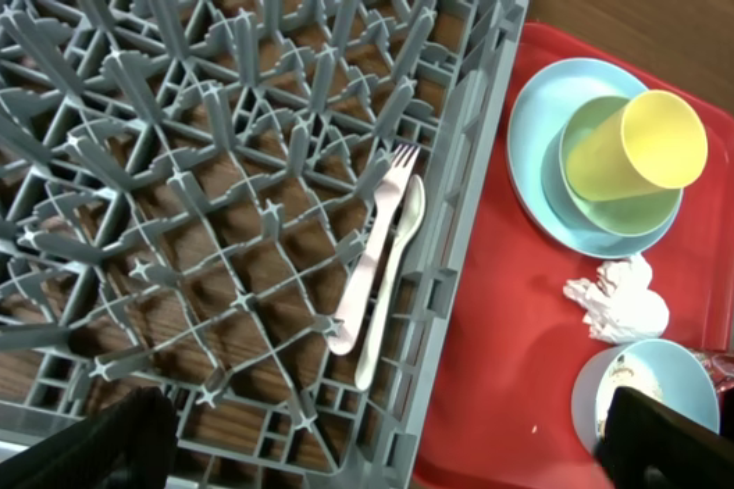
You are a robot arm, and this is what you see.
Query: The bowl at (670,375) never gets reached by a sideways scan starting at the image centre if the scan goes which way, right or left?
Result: left
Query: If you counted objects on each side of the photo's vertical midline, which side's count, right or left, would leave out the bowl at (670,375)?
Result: left
